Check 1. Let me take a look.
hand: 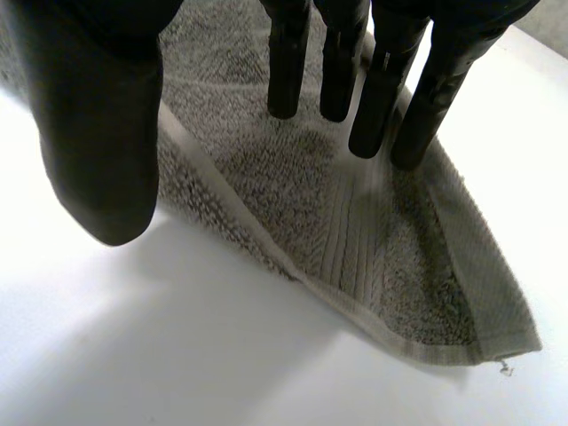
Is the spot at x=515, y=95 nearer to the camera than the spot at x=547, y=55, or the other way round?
The spot at x=515, y=95

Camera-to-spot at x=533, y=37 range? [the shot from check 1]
Around 55.7 centimeters

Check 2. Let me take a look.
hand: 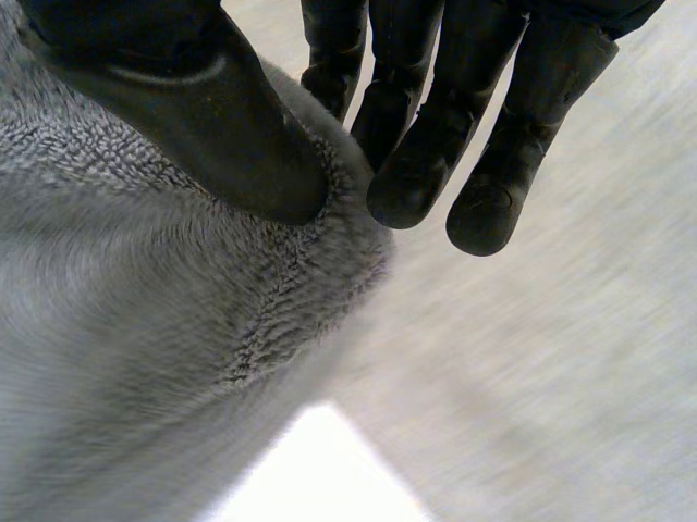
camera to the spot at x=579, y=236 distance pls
Around 47.3 centimeters

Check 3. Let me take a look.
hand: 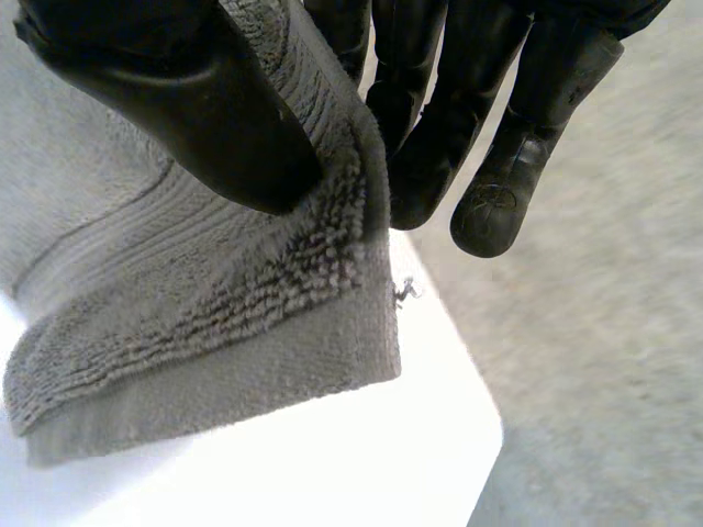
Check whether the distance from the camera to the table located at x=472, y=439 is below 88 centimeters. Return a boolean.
True

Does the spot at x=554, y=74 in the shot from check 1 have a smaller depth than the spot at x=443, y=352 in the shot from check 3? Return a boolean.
True

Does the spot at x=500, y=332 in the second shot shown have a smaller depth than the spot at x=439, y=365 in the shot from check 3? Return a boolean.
True

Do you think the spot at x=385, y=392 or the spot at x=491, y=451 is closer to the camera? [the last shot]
The spot at x=385, y=392

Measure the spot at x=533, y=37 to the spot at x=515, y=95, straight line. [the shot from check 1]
Around 24.1 centimeters

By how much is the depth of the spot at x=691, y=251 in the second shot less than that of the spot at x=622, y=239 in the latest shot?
12.6 centimeters

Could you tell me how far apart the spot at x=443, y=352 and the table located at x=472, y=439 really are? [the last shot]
Around 13.1 centimeters

